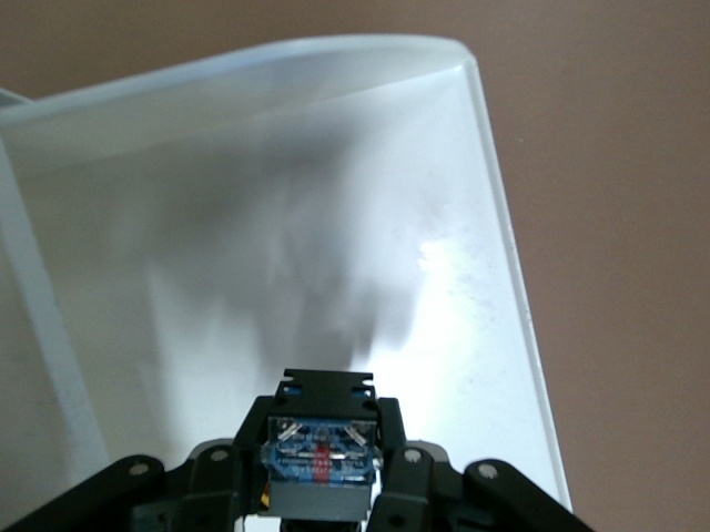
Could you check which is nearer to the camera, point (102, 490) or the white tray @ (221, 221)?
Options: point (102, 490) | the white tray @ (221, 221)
point (102, 490)
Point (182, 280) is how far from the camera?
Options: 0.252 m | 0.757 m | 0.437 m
0.252 m
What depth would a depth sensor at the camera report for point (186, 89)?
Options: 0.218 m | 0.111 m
0.218 m
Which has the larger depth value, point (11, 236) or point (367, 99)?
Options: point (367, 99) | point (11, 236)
point (367, 99)
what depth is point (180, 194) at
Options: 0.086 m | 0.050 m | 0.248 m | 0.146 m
0.248 m
